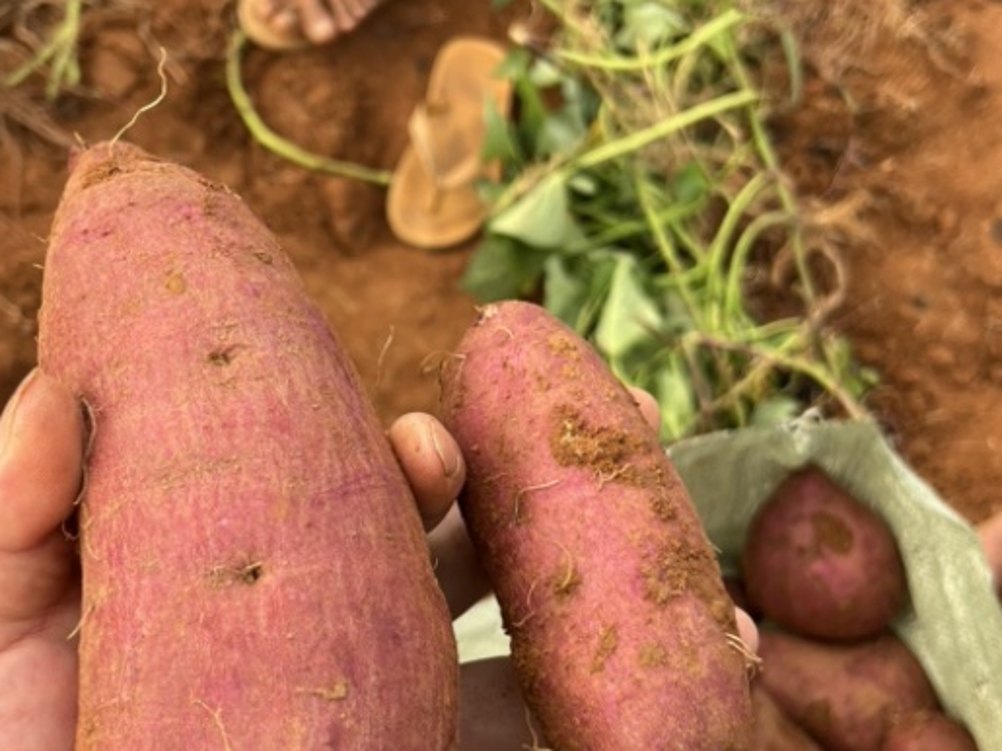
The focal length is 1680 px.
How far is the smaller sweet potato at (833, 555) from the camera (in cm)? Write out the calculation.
Edges: (821, 470), (821, 642)
True size ≈ 5.6 cm
Size in the image = 642 − 470 = 172 px
Depth = focal length × true size ÷ size in the image = 1680 × 5.6 ÷ 172 = 54.7 cm
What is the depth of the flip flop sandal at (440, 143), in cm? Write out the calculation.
Edges: (472, 37), (427, 250)
True size ≈ 9.6 cm
Size in the image = √((472 − 427)² + (250 − 37)²) = 218 px
Depth = focal length × true size ÷ size in the image = 1680 × 9.6 ÷ 218 = 74.0 cm
